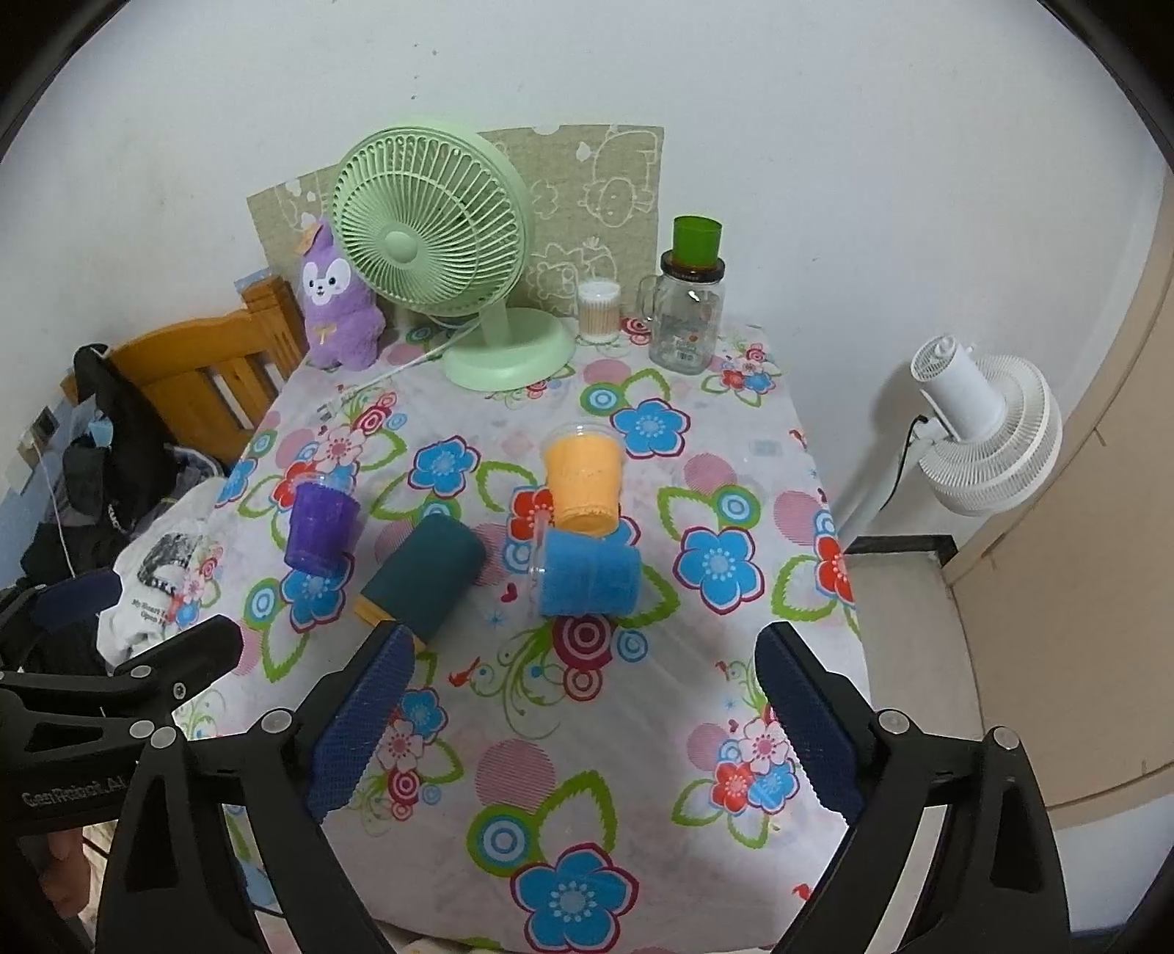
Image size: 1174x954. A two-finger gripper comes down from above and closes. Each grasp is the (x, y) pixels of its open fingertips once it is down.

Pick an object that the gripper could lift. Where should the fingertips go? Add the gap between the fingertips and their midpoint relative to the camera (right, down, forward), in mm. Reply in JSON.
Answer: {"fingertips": [[287, 520], [353, 534]], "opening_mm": 89, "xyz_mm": [-248, 23, 369]}

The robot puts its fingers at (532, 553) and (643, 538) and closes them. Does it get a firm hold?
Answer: No

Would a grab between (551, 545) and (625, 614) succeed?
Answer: No

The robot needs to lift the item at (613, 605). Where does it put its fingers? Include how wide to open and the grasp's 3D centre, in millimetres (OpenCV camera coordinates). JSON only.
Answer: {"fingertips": [[576, 629], [595, 534]], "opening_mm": 81, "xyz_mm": [2, 57, 332]}

